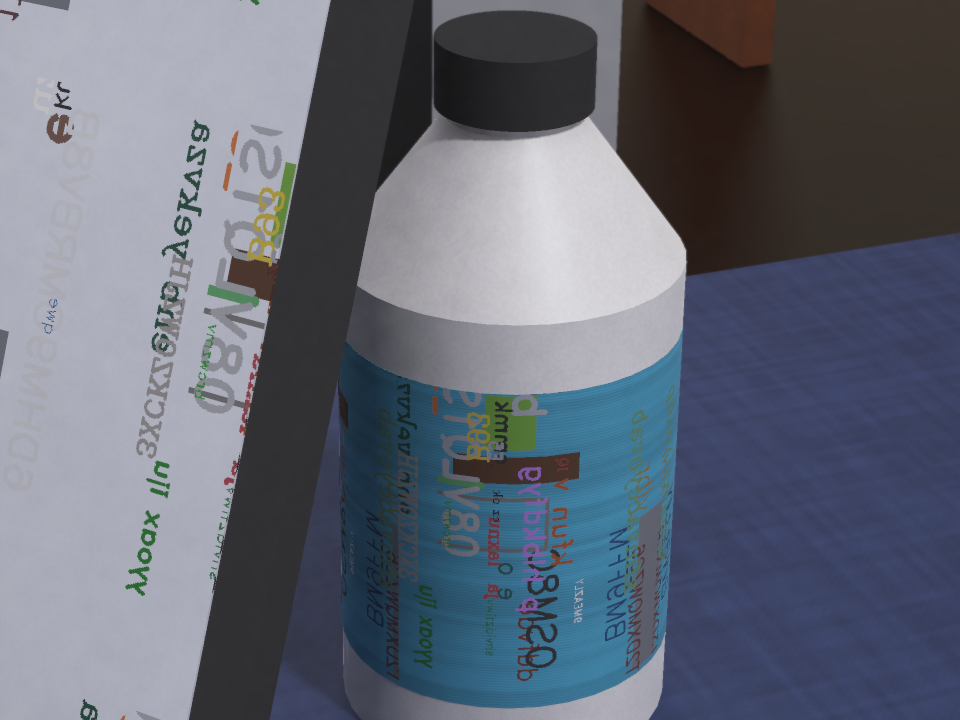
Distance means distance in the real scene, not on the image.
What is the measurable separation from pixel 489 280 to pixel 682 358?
21.3 centimetres

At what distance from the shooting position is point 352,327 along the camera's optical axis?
43.5cm

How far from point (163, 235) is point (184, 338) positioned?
1.6cm

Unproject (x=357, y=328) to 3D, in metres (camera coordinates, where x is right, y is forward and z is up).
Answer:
(-0.023, 0.433, 0.006)

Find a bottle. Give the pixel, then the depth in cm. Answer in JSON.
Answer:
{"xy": [510, 402], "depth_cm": 42.1}

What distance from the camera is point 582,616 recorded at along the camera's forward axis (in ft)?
1.462

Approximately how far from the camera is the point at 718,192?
292.3cm

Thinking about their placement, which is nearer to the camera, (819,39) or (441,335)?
(441,335)

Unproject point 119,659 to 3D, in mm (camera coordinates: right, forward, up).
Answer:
(-54, 351, -45)

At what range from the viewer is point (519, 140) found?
420mm

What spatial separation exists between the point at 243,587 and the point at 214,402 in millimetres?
28

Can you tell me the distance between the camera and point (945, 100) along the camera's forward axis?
323.4cm

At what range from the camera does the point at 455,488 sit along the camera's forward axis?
16.97 inches

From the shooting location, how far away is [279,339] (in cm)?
33.9

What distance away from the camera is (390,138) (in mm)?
1914

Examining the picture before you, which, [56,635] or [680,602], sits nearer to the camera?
[56,635]

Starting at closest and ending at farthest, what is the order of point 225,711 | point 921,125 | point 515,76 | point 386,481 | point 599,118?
point 225,711, point 515,76, point 386,481, point 599,118, point 921,125

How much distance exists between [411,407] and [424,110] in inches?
59.16
